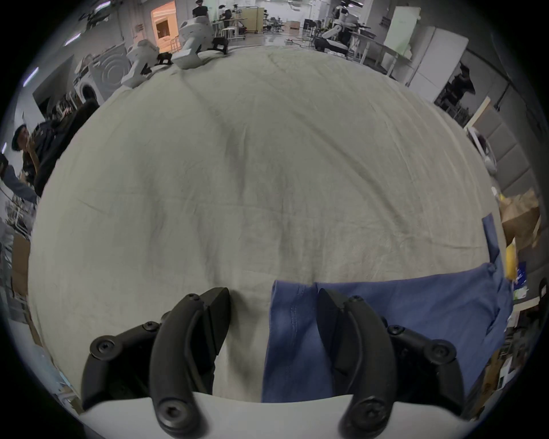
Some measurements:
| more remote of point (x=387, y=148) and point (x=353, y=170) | point (x=387, y=148) |
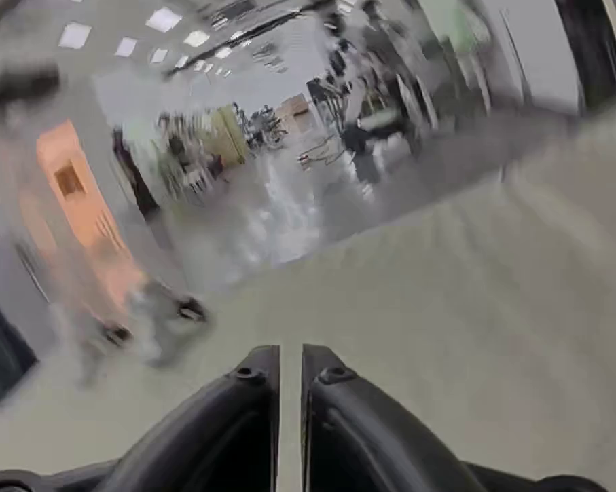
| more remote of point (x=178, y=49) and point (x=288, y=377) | point (x=178, y=49) |
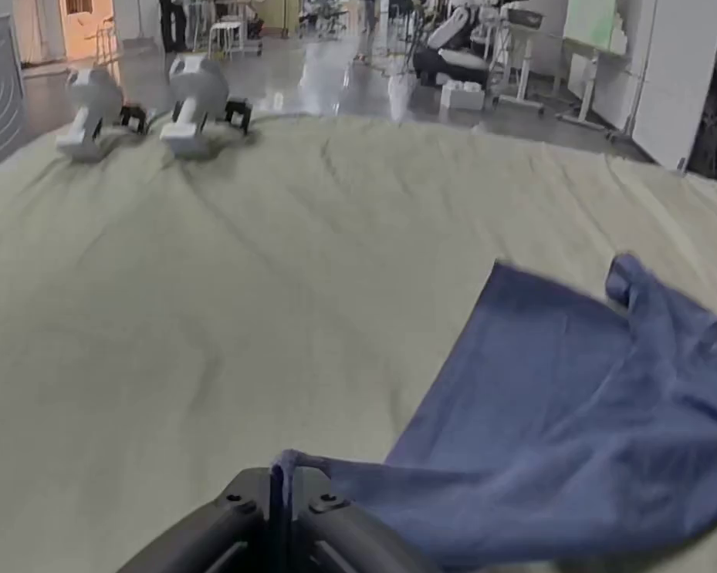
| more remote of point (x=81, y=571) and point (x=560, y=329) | point (x=560, y=329) |
